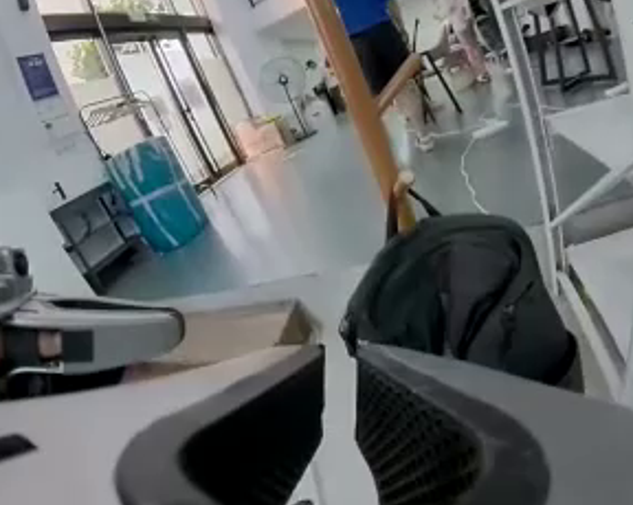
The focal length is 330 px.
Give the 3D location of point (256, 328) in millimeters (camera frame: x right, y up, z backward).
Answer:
(-257, -325, -1420)

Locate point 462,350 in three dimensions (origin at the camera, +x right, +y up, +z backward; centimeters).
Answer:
(19.2, -13.6, -41.9)

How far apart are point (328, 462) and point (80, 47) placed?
439.1 centimetres

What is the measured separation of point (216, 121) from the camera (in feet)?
15.56

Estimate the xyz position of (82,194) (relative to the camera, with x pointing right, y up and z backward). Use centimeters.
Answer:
(-206.2, 43.7, -258.9)

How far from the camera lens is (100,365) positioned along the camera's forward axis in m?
0.17

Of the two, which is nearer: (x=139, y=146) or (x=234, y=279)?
(x=234, y=279)

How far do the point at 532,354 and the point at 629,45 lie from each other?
41.2 centimetres

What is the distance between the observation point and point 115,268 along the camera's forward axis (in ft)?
9.03

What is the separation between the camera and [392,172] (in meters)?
0.41

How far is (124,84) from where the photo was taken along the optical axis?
3.39 m

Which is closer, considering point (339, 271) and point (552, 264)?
point (552, 264)

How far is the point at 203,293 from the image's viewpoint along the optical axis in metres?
1.75

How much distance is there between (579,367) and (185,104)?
4.95 metres

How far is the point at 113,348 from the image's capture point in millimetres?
172

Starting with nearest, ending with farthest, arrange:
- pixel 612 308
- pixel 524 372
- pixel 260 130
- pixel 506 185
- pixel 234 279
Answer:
pixel 524 372 < pixel 612 308 < pixel 506 185 < pixel 234 279 < pixel 260 130

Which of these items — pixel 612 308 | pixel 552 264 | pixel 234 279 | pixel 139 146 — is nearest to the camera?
pixel 612 308

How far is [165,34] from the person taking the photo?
402.0 centimetres

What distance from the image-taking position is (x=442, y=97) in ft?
10.15

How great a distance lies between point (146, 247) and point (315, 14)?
321.5cm

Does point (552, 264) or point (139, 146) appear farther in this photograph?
point (139, 146)

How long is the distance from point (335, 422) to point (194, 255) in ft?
5.31

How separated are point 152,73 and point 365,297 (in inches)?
188.33
